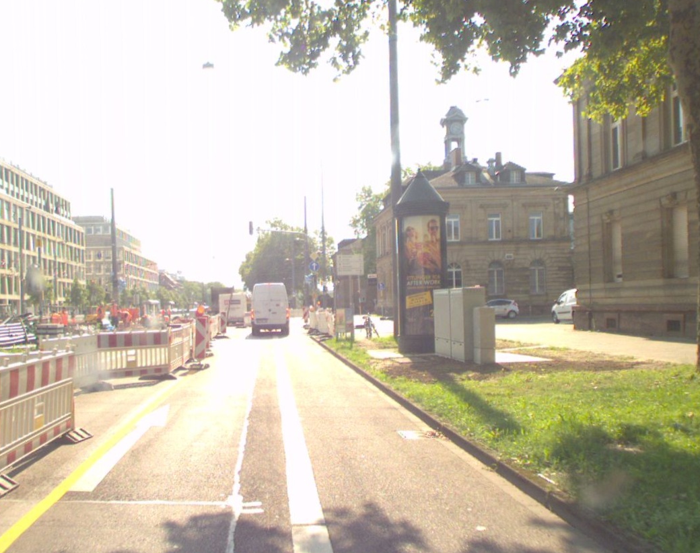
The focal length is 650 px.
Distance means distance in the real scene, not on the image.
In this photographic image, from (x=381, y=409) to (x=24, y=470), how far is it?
19.8 feet

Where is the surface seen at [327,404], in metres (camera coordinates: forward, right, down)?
(10.04, -0.41, 1.96)

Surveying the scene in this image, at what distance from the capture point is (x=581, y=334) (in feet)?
73.8

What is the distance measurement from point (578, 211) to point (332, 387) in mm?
17457

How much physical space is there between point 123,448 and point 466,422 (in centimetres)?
390

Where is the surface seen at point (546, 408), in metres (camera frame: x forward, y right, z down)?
(8.35, 2.34, 1.61)

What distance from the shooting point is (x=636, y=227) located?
22.7 meters

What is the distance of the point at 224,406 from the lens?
982cm

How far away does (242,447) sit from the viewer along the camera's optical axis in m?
6.91

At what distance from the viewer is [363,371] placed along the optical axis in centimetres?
1450

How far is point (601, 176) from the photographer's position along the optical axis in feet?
80.2

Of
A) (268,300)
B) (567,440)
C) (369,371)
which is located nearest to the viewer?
(567,440)

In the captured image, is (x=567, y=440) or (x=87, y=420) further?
(x=87, y=420)

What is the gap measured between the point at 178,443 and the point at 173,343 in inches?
287

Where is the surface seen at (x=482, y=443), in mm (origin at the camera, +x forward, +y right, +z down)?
(6905, 1316, 1716)

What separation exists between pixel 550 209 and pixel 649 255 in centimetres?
3435

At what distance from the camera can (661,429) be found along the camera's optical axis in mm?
7001

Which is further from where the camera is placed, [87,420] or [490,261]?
[490,261]

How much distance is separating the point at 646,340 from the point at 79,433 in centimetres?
1598

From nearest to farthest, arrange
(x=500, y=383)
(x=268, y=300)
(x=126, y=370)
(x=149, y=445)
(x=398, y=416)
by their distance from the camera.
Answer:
(x=149, y=445)
(x=398, y=416)
(x=500, y=383)
(x=126, y=370)
(x=268, y=300)

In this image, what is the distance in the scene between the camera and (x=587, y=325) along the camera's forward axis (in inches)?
1018

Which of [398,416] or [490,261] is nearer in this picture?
[398,416]

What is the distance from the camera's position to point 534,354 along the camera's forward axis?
15.2 metres
